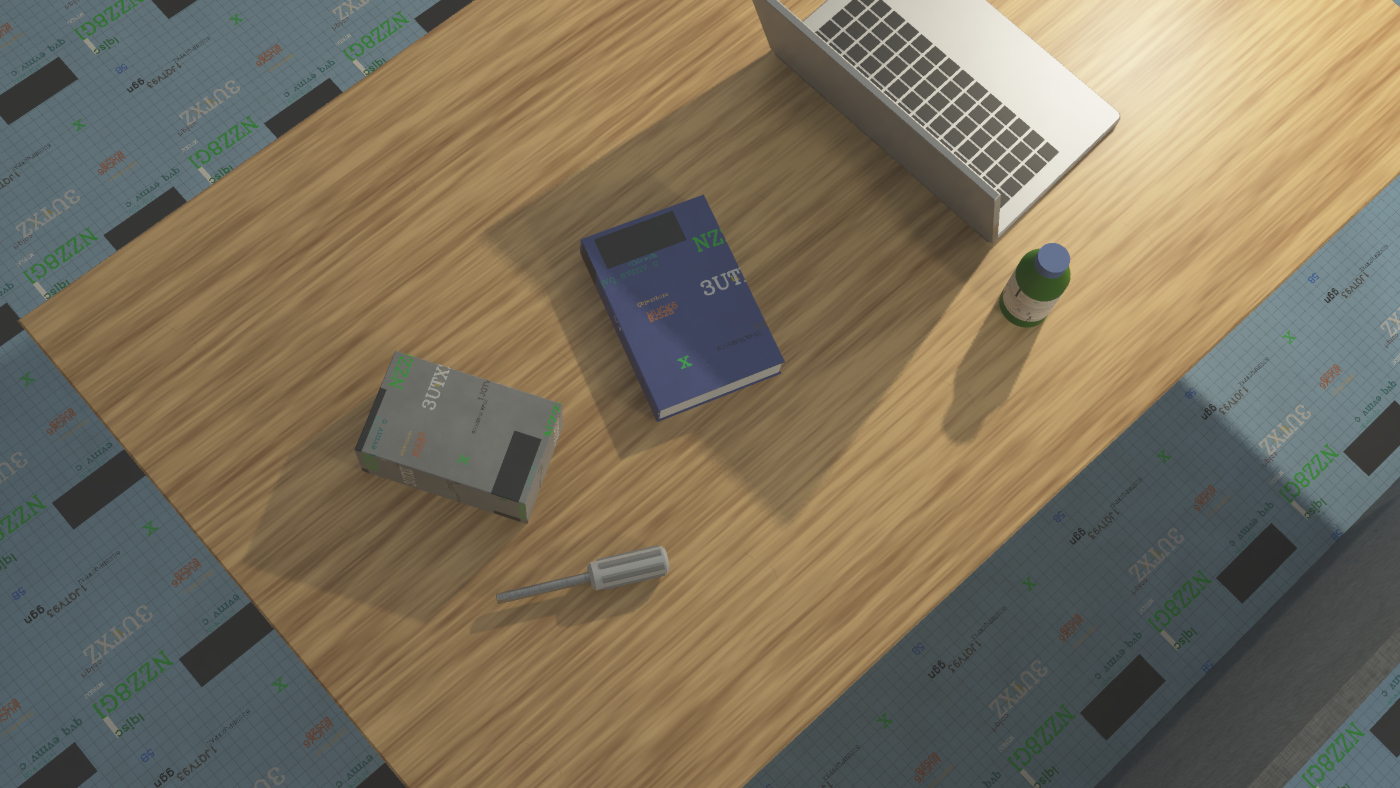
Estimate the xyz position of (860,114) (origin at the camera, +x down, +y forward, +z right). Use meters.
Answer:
(-0.269, 1.589, 0.155)

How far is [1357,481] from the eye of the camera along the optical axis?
2.223 m

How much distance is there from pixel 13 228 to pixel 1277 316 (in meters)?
1.731

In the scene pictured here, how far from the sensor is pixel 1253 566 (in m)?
2.171

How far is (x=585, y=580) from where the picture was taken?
1.460 metres

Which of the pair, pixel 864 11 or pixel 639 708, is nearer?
pixel 639 708

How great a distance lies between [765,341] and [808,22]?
1.196ft

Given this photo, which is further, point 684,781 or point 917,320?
point 917,320

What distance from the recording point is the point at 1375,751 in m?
2.096

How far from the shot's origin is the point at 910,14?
5.566 ft

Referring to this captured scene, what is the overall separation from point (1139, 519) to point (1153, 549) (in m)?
0.043

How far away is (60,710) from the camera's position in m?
1.997

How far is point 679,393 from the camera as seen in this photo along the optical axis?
1.514 metres

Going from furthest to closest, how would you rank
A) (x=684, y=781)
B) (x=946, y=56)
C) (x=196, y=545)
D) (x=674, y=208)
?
(x=196, y=545) → (x=946, y=56) → (x=674, y=208) → (x=684, y=781)

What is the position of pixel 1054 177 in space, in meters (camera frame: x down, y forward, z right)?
(-0.215, 1.642, 0.353)

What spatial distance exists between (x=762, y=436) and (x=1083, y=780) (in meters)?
0.801

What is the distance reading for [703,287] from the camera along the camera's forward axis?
155.3 cm
